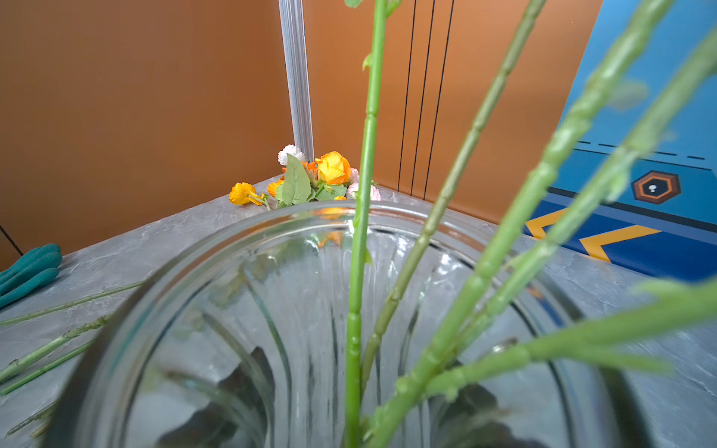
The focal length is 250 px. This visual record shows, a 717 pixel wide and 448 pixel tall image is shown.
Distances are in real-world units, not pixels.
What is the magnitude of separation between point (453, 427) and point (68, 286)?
0.53 meters

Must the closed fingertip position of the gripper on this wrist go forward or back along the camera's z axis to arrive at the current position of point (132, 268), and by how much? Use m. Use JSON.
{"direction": "forward", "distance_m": 0.301}

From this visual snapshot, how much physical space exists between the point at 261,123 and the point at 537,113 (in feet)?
2.05

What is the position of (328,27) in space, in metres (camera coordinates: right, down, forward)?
(-0.055, -0.435, 0.614)

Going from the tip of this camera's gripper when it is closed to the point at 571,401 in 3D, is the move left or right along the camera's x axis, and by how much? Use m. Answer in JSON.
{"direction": "right", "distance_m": 0.054}

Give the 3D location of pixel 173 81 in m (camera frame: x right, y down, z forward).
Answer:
(-0.367, -0.265, 0.520)

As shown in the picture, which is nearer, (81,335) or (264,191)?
(81,335)

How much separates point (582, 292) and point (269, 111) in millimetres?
751

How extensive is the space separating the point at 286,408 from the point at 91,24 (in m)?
0.62

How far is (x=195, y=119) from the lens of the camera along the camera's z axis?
0.57 metres

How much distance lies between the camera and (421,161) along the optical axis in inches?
23.17

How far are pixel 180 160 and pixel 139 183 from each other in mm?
89

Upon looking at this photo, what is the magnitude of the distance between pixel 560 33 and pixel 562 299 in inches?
18.46

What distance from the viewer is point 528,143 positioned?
1.464 feet

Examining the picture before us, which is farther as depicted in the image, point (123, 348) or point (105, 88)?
point (105, 88)

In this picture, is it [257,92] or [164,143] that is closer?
[164,143]

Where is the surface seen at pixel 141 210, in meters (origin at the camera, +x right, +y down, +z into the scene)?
(-0.453, -0.017, 0.545)

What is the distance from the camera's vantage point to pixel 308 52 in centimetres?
68.2

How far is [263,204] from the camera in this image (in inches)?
21.75

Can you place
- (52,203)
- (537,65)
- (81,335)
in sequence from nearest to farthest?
(81,335)
(537,65)
(52,203)

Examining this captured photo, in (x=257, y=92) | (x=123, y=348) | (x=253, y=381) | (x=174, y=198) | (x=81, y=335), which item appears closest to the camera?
(x=123, y=348)

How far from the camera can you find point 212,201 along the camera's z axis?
585 mm

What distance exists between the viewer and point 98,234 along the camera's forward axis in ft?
1.66

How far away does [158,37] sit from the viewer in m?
0.48

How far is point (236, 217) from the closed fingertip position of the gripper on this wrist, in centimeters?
49.2

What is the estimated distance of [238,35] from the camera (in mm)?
585

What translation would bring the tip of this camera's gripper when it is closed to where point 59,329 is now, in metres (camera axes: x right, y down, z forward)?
(-0.356, 0.076, 0.211)
